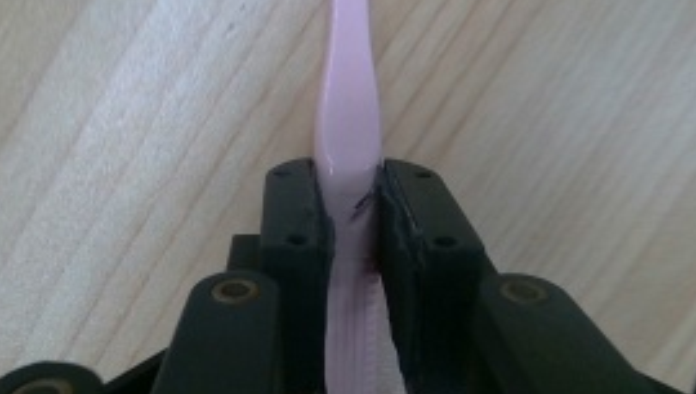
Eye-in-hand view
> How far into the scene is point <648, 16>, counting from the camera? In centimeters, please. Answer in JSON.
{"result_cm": 12}
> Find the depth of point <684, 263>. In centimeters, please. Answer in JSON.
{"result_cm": 13}
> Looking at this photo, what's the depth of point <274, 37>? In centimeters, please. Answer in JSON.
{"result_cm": 11}
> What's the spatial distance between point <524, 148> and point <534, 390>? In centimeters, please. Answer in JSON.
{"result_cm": 7}
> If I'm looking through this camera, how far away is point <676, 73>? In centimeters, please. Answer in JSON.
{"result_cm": 12}
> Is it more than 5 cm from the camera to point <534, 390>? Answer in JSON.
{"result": true}
